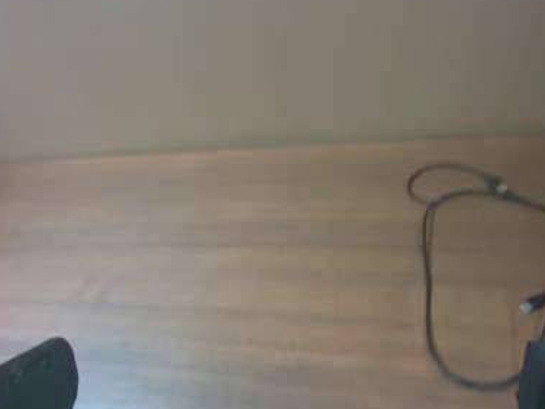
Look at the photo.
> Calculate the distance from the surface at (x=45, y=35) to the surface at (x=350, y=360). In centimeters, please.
Looks like 66.0 cm.
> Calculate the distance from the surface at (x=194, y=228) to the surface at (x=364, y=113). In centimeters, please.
Looks like 29.6 cm.
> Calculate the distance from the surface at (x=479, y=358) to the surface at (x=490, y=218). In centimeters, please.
Looks like 18.7 cm.
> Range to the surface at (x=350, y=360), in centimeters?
Close to 42.1 cm.
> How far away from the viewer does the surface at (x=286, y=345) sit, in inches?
It's roughly 17.7 in from the lens.
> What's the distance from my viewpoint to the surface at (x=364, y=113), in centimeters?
68.7 cm or so.
